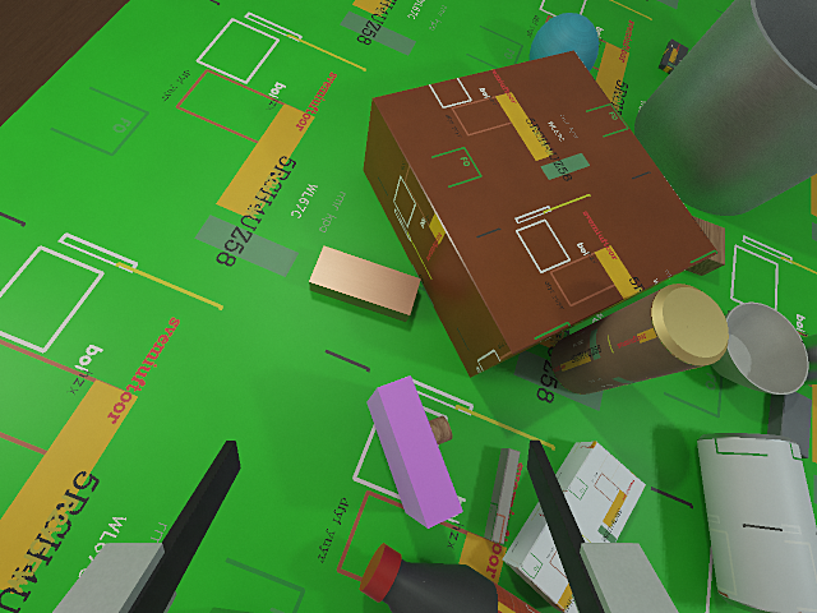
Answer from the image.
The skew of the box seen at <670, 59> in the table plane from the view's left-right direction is 62°.
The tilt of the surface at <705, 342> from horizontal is 0°.
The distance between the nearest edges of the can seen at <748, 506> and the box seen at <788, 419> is 2.8 cm.
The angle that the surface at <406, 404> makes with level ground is 0°.
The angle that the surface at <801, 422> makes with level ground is 0°.
